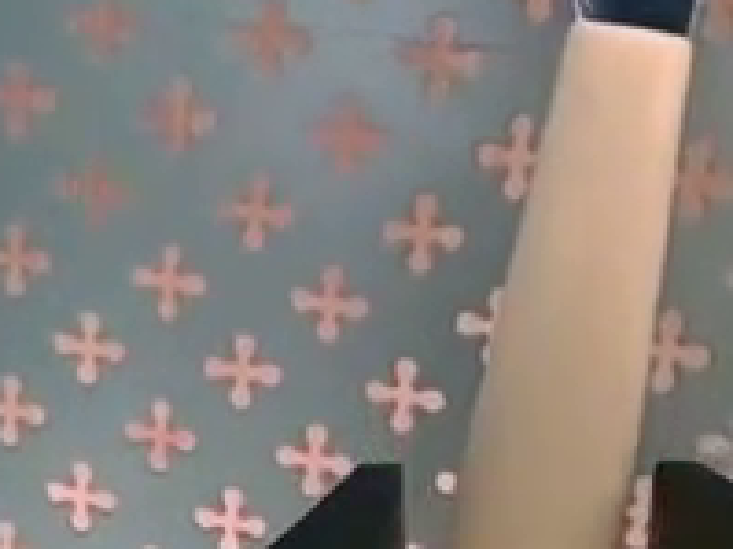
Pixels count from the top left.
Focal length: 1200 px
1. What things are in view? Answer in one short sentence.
A long beige object with a dark blue part at its top, a patterned grey-teal surface, and two black gripper fingers are in view.
2. Estimate the true distance between the surface at column 233, row 307 and the point at column 565, row 175.
About 33 mm
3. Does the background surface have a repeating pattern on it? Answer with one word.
Yes
4. How much distance lies between the surface at column 528, row 502 and the surface at column 307, row 488, point to point?
About 24 mm
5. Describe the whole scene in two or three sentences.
A long, smooth beige object with a dark blue part at its top end stands out against a grey-teal surface covered in pinkish-orange cross shapes. The beige object is on the right side of the view and runs down between two black gripper fingers at the bottom edge. The image is somewhat blurry, especially the pattern toward the upper left.
